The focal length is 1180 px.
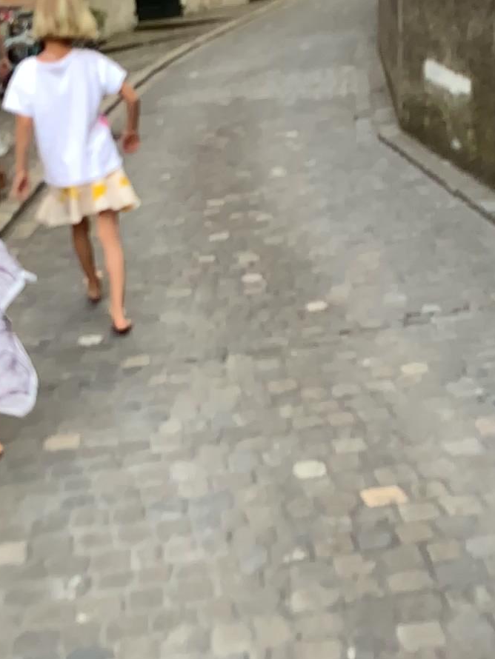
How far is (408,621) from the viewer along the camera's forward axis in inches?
96.6

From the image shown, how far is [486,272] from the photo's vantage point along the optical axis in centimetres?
463

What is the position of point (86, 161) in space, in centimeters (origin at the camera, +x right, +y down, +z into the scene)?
(-58, -61, 426)

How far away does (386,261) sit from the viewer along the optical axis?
4.88 meters

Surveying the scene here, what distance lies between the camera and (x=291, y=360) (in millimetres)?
3946

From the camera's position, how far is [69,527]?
117 inches

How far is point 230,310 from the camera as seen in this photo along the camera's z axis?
4475 mm

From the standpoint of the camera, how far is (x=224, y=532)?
2885 millimetres

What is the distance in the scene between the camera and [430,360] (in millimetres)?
3824

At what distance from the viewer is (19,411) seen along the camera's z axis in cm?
315
